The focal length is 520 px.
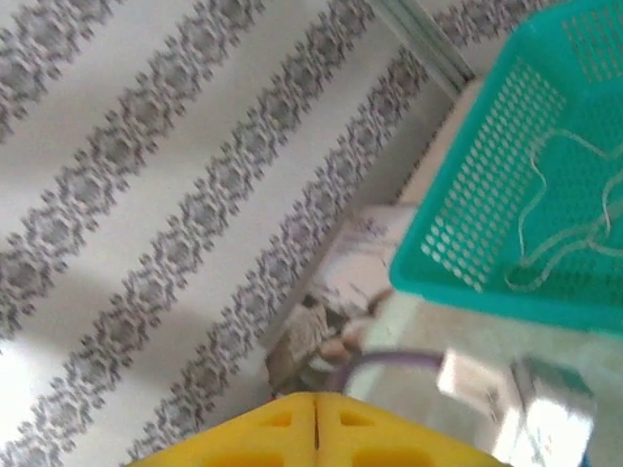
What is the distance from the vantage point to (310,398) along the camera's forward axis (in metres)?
0.087

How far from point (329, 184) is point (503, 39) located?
322mm

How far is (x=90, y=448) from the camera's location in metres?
0.635

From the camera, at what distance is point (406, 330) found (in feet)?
1.857

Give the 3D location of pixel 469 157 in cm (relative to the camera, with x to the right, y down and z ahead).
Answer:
(15.7, -7.6, 51.1)

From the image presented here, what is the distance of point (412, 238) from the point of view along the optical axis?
0.481m

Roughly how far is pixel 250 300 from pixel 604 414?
0.459 meters

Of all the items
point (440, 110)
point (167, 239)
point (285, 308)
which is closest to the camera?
point (167, 239)

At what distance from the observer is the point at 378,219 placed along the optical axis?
2.201 ft

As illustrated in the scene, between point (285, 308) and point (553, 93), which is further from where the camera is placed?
point (285, 308)

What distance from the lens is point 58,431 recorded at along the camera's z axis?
2.019 ft

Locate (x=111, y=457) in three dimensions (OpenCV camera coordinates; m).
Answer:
(-0.252, 0.283, 0.648)

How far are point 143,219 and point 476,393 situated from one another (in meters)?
0.507

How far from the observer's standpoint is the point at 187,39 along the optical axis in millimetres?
640

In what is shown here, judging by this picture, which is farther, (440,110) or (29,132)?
(440,110)

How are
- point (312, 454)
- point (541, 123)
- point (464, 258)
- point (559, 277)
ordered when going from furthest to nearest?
point (541, 123) → point (464, 258) → point (559, 277) → point (312, 454)

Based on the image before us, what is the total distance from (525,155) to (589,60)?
12.1 centimetres

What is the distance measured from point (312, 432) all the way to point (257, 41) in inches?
26.66

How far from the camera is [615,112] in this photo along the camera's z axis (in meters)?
0.516

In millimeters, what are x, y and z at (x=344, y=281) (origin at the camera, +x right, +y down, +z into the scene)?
(41, 59, 643)

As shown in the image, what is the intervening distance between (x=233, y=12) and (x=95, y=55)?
18.4 centimetres

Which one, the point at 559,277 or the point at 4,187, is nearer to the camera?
the point at 559,277

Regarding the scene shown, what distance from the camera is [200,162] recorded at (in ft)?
2.182
